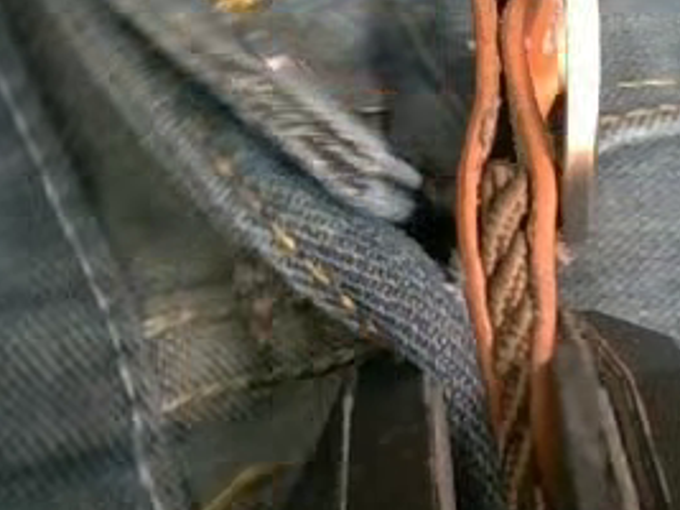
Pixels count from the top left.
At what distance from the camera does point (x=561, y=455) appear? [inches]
About 2.7 in.
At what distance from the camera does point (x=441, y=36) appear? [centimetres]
Maybe 11.6 cm.
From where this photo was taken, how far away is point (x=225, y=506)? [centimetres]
9.5 cm, roughly.
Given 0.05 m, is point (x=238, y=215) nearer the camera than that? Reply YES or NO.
NO.
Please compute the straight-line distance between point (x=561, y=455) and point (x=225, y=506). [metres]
It comes to 0.038 m.
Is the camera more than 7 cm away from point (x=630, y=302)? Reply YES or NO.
YES.
